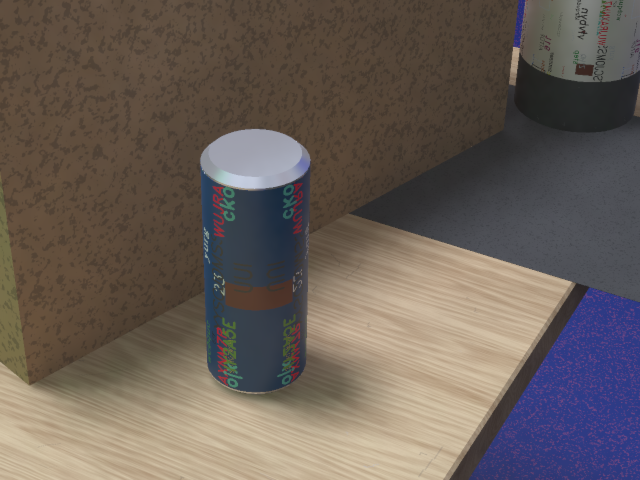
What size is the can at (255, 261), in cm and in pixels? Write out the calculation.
Real size ≈ 13.9 cm
Endpoints: (255, 129), (255, 393)
Size in the image = 393 − 129 = 264 px
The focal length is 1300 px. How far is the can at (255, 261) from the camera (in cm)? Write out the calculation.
Depth = focal length × real size ÷ size in the image = 1300 × 13.9 ÷ 264 = 68.4 cm
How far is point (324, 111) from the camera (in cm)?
76.4
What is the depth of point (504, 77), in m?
0.891
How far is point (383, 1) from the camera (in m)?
0.761
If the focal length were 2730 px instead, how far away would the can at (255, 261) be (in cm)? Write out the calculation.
Depth = focal length × real size ÷ size in the image = 2730 × 13.9 ÷ 264 = 143.7 cm
